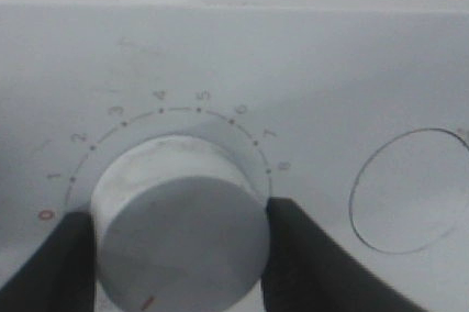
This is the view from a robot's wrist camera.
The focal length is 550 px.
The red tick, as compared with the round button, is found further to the left in the image.
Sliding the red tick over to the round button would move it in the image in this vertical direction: up.
